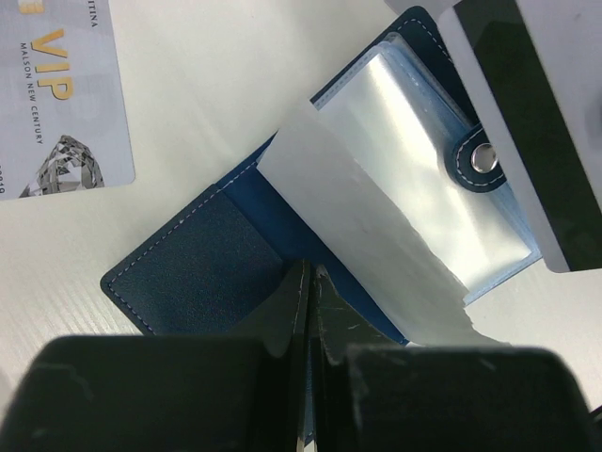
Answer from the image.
### please estimate depth for the point at 207,219
0.147 m

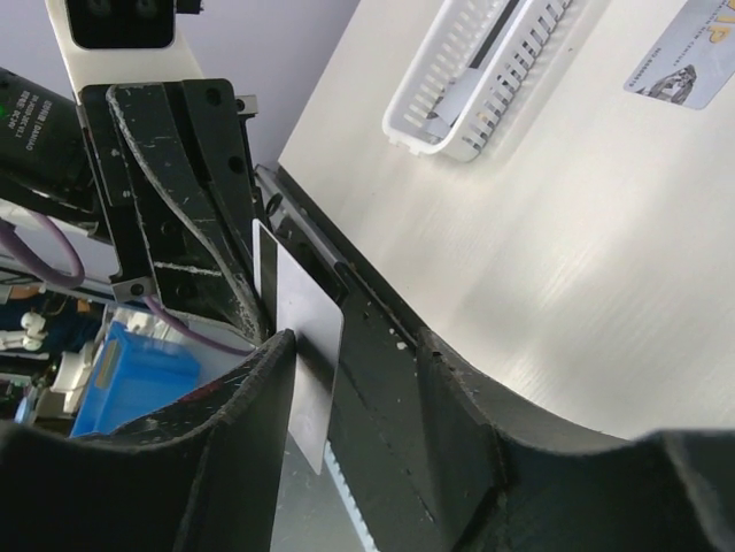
### please estimate depth for the point at 351,220
0.477 m

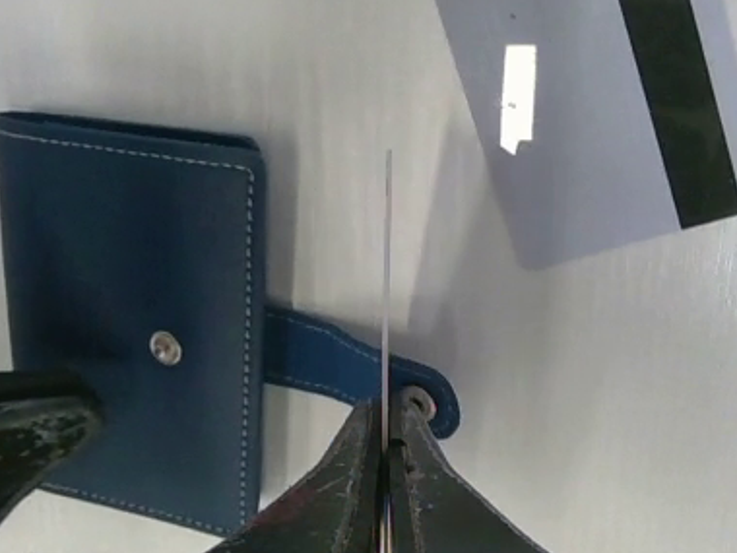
### please estimate depth for the point at 439,10
0.164 m

